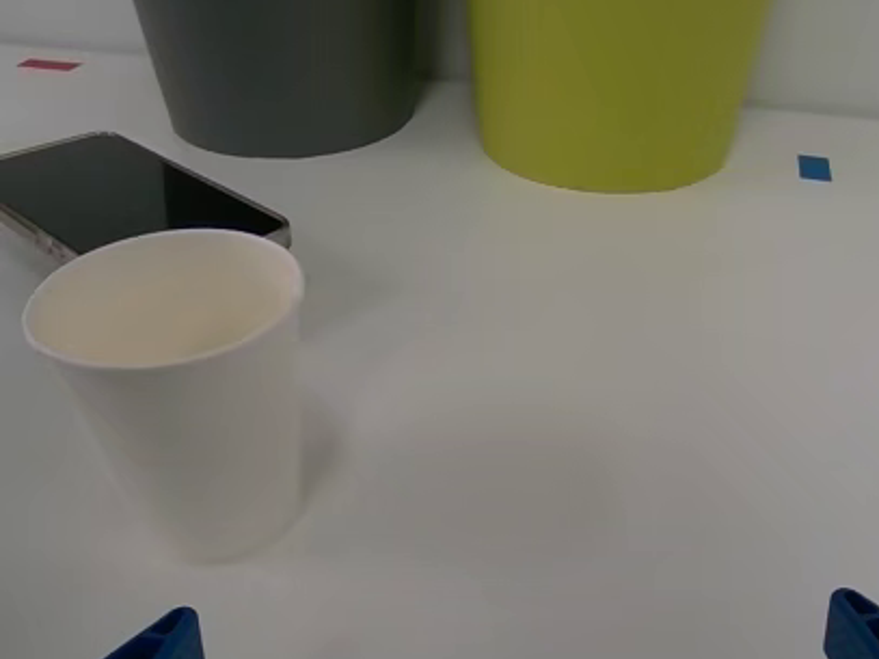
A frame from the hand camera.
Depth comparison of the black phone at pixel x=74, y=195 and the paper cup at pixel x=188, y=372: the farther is the black phone.
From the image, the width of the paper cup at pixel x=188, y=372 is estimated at 6.2cm.
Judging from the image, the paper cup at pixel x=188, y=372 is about 9.7cm long.
